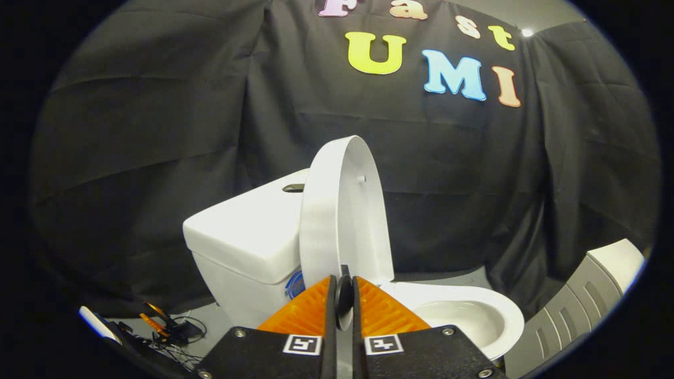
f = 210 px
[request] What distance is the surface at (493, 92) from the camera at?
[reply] 83.1 cm
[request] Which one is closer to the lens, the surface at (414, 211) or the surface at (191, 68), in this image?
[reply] the surface at (191, 68)
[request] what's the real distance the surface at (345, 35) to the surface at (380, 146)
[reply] 73.9 cm
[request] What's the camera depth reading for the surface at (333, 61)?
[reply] 89.0 cm
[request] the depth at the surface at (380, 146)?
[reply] 99.6 cm
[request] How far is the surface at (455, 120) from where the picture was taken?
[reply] 91.5 cm
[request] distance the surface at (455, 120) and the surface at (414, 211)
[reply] 59.2 cm
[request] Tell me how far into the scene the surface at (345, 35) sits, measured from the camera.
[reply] 84.6 cm
